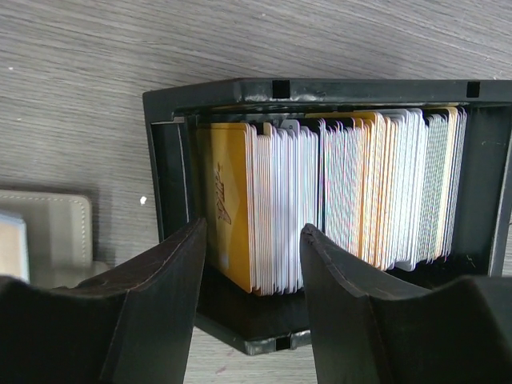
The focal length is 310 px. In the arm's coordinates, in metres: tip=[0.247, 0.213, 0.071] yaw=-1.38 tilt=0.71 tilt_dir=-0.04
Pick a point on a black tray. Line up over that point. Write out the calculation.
Black tray: at (251, 323)
Where the gripper would land: (250, 227)
Offset right in the picture ≈ -0.001 m
Offset up in the picture ≈ -0.045 m
Picture right, in the arm's axes = (cos(yaw), sin(yaw)) = (cos(-1.38), sin(-1.38)) = (0.190, -0.982)
Picture up, in the arm's axes = (-sin(yaw), cos(yaw)) = (0.982, 0.190)
Move = offset right × picture right + offset up × picture up = -0.001 × (0.190, -0.982) + (-0.045) × (0.982, 0.190) = (-0.044, -0.008) m
New position = tip + move = (0.247, 0.213) + (-0.044, -0.008) = (0.203, 0.205) m
Length of the move = √((-0.044)² + (-0.008)²) = 0.045 m
Lined up before the move (within 0.02 m)? 0.045 ≥ 0.02, so no
